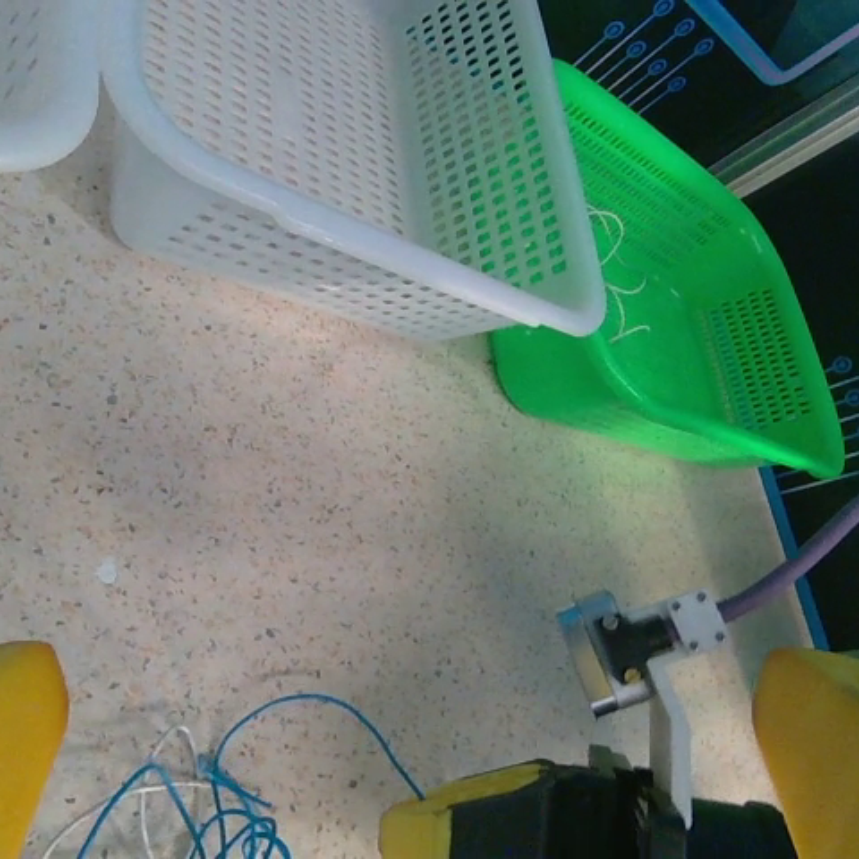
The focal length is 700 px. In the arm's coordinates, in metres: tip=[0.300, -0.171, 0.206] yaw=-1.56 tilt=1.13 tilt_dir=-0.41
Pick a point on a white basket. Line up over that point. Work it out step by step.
White basket: pixel (358, 160)
Where the gripper would land: (11, 748)
Offset right in the image ≈ 0.111 m
Offset up in the image ≈ 0.344 m
Image right, in the arm's axes = (cos(yaw), sin(yaw)) = (cos(-1.56), sin(-1.56)) = (0.011, -1.000)
Image up, in the arm's axes = (-sin(yaw), cos(yaw)) = (1.000, 0.011)
Move = offset right × image right + offset up × image up = 0.111 × (0.011, -1.000) + 0.344 × (1.000, 0.011) = (0.345, -0.107) m
Target = tip + move = (0.300, -0.171) + (0.345, -0.107) = (0.645, -0.278) m
Length of the move = √(0.345² + (-0.107)²) = 0.361 m
Already lined up (within 0.02 m)? 0.361 ≥ 0.02, so no
